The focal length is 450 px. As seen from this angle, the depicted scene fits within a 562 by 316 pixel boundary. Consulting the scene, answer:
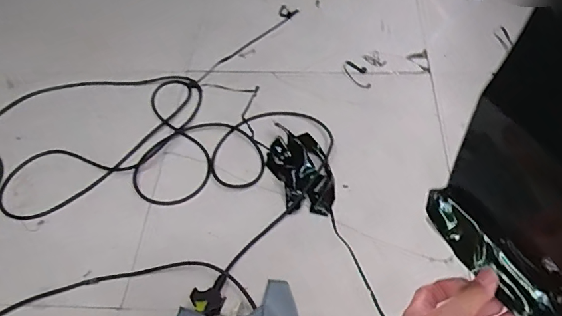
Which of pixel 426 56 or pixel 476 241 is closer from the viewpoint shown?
pixel 476 241

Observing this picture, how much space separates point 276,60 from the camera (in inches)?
46.20

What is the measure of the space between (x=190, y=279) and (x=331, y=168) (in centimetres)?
35.1

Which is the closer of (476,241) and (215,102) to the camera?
(476,241)

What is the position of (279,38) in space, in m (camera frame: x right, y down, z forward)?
(-0.003, -0.327, 1.236)

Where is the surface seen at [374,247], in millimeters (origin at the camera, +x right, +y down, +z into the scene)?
(180, 170, 847)

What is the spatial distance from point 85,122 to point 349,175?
660 millimetres

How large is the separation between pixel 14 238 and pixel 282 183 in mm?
530

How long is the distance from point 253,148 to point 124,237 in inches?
12.53

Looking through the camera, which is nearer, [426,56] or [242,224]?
[242,224]

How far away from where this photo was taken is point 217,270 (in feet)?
2.61

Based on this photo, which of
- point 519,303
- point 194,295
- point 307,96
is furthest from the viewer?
point 307,96

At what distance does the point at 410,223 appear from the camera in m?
0.89

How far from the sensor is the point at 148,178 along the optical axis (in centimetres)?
93.6

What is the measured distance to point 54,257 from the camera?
0.84 metres

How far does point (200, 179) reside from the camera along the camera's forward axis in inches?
36.97

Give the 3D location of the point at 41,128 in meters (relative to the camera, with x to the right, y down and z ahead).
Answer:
(-0.571, -0.069, 1.098)

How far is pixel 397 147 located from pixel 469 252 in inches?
25.94

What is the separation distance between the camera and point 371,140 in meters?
1.01

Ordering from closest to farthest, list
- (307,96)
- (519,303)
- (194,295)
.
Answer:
(519,303), (194,295), (307,96)

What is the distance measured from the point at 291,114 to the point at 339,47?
31.7 centimetres

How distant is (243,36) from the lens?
56.04 inches

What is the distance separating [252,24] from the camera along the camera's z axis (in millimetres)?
1388
